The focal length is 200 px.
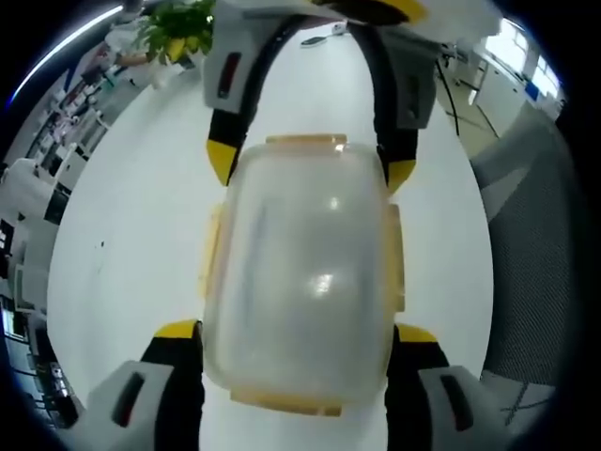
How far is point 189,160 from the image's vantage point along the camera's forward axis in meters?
0.259

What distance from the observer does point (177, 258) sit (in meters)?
0.200

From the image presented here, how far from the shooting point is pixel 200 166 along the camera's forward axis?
248 mm

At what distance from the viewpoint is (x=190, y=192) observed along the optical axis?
0.234m

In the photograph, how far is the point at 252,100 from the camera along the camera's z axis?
88mm

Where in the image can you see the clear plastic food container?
(299,273)

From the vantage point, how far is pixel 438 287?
0.154 meters

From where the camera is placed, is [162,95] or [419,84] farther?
[162,95]

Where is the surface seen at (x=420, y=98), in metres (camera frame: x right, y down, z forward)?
(0.063, -0.069, 0.070)

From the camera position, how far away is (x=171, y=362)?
2.11 inches

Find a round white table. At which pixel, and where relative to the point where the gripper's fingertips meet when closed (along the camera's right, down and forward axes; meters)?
(131,234), offset (-0.256, -0.047, 0.103)

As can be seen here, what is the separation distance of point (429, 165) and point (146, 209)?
40.6 centimetres

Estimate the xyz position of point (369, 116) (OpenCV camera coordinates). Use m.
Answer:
(0.105, -0.172, 0.246)

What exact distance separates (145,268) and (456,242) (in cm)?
38.0

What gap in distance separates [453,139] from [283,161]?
0.907ft

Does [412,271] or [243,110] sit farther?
[412,271]

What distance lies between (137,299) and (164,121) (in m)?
0.401

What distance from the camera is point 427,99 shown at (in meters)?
0.069

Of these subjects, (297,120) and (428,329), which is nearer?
(428,329)
